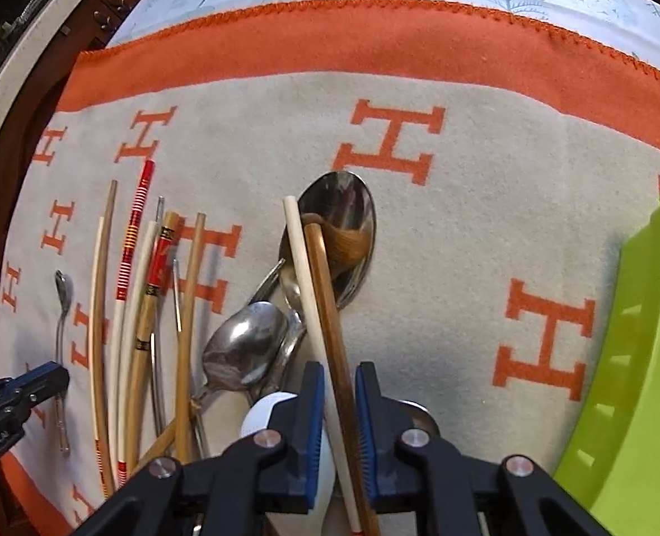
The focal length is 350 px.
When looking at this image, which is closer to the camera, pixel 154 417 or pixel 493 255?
pixel 493 255

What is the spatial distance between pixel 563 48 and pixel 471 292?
16.6 centimetres

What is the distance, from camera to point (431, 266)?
0.451 feet

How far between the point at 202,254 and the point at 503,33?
0.21 metres

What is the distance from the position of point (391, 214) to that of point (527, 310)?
71mm

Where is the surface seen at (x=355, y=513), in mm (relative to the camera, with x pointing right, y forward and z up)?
(10, 113, -99)

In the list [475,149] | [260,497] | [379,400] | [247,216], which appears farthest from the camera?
[247,216]

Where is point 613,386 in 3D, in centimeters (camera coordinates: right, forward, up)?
(10.6, 9.0, -4.3)

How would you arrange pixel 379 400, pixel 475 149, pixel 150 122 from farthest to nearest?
pixel 150 122 → pixel 475 149 → pixel 379 400

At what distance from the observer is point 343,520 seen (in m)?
0.12

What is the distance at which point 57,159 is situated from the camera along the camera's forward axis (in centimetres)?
23.8

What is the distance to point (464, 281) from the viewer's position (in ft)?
0.44

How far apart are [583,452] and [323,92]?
8.23 inches

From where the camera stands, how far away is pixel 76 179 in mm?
219

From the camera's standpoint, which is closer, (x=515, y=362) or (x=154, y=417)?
(x=515, y=362)

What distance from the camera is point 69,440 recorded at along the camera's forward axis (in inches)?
6.94

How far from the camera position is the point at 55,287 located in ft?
0.67

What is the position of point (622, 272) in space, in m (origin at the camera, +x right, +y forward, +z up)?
(0.128, 0.110, 0.000)

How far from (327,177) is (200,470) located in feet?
0.37

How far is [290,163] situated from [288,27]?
0.367ft

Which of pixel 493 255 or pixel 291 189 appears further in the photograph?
pixel 291 189

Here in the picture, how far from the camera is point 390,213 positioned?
0.15 metres

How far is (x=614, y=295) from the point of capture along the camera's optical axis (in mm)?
114
